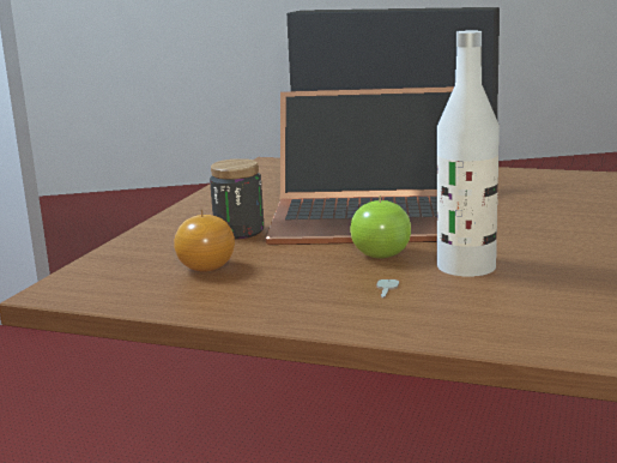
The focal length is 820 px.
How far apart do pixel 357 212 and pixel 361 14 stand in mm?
1669

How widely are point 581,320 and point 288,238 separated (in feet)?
1.455

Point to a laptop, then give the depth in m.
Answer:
[356,161], 1.371 m

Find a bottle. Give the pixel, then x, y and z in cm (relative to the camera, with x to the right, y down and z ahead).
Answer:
(467, 169), at (19.4, -7.5, 99.4)

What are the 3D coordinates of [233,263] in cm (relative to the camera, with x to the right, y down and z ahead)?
(-10.2, 4.3, 112.4)

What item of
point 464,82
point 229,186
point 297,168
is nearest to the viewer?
point 464,82

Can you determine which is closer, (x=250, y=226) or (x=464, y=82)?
(x=464, y=82)

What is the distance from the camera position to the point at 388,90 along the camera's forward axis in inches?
54.56

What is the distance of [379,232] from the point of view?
107.2 centimetres

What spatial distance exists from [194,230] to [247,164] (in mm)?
183

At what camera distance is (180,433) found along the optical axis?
223.5 cm

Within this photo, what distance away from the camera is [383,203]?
43.17 inches

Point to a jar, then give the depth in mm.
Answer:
(237, 196), 1193 mm

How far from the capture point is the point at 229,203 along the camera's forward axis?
1.197 meters

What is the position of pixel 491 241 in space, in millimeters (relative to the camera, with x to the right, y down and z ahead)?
(232, 13, 1033)

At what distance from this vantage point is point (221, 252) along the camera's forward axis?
1068mm

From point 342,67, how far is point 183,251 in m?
1.752

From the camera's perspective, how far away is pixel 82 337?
2.841 metres

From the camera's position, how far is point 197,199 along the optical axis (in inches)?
56.45

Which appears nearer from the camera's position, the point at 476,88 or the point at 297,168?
the point at 476,88
